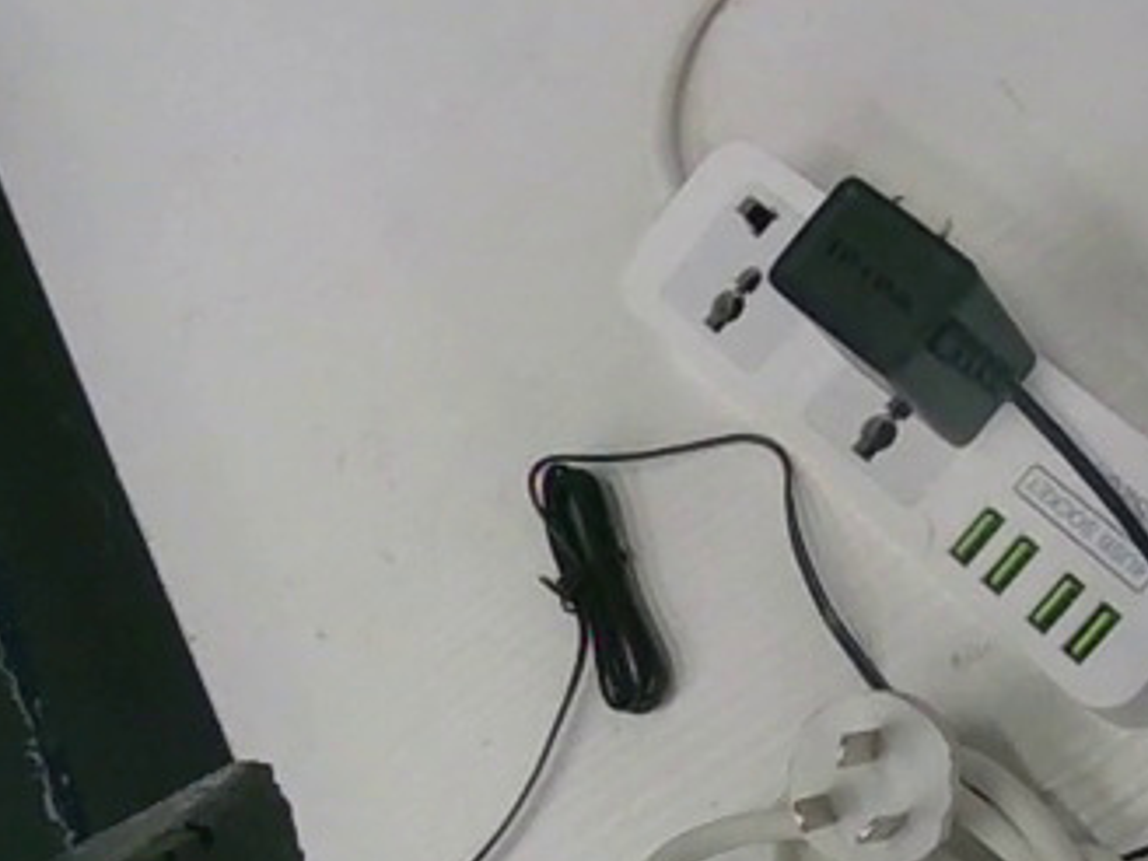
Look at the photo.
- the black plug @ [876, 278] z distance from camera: 27 centimetres
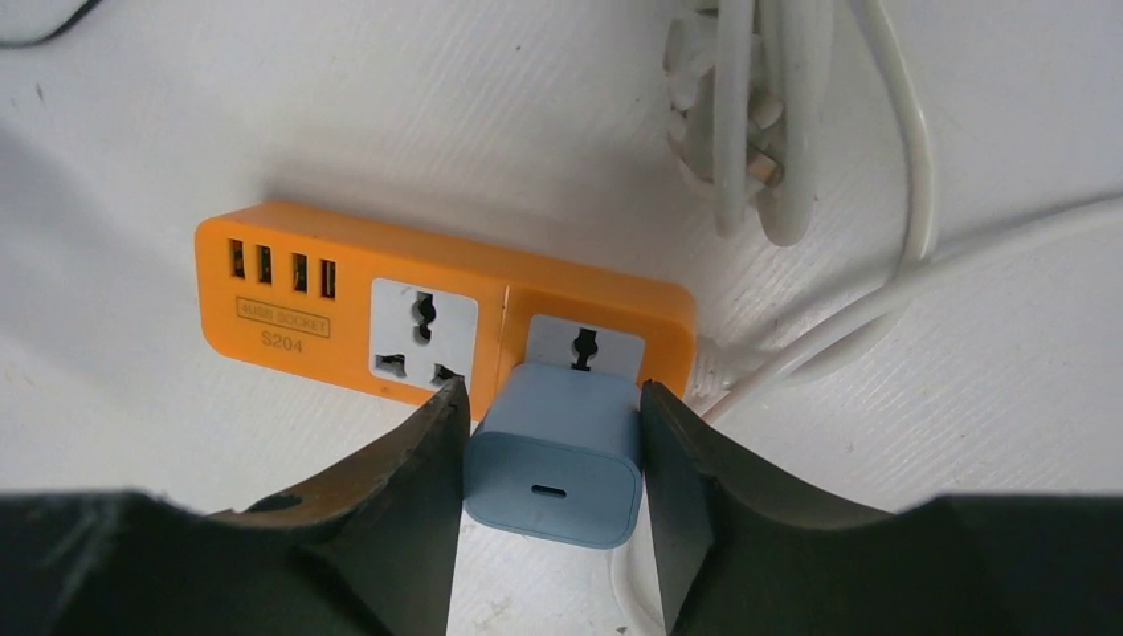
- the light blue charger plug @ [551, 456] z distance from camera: 13 centimetres
